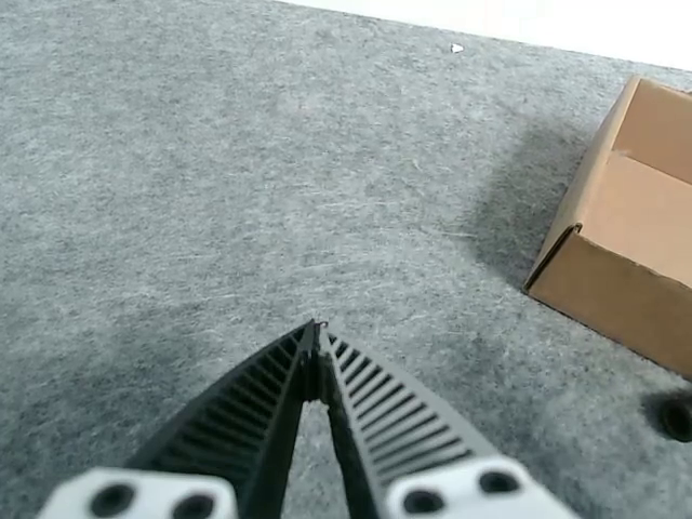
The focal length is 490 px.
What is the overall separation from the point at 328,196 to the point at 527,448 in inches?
6.18

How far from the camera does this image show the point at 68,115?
292 mm

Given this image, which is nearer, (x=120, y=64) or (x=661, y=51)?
(x=120, y=64)

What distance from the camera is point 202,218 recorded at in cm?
25.1

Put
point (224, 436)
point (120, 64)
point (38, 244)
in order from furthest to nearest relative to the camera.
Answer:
1. point (120, 64)
2. point (38, 244)
3. point (224, 436)

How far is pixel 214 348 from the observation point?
206 millimetres

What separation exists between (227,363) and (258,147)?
0.142 metres

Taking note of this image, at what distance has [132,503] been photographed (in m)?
0.069

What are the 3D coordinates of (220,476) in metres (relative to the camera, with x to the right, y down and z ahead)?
(-0.020, 0.035, 0.078)

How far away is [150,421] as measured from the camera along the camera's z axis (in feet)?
0.606

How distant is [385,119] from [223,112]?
10.5 cm

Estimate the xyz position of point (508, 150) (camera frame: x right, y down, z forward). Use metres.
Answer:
(0.105, -0.069, 0.316)

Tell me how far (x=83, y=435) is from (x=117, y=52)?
0.878 ft

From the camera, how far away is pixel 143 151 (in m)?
0.278

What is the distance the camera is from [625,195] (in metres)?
0.294

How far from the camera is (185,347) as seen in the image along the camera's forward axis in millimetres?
205

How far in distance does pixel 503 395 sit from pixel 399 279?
7.0 cm

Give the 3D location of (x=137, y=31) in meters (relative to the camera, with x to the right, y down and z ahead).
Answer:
(-0.152, -0.165, 0.358)

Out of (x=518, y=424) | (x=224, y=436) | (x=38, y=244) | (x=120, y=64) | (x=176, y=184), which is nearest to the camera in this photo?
(x=224, y=436)

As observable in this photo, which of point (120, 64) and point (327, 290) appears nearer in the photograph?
point (327, 290)

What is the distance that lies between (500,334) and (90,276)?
0.620ft

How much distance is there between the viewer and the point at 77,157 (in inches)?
10.61

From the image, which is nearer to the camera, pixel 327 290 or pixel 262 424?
pixel 262 424
